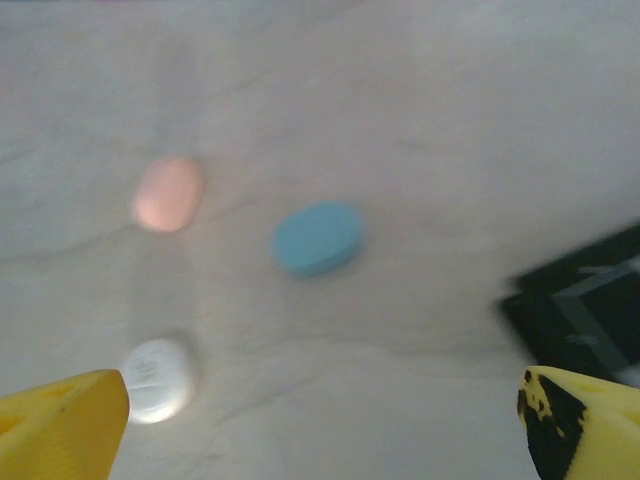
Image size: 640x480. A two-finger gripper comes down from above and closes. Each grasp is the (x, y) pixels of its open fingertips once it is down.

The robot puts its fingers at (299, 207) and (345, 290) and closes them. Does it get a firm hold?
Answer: Yes

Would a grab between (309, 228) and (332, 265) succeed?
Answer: No

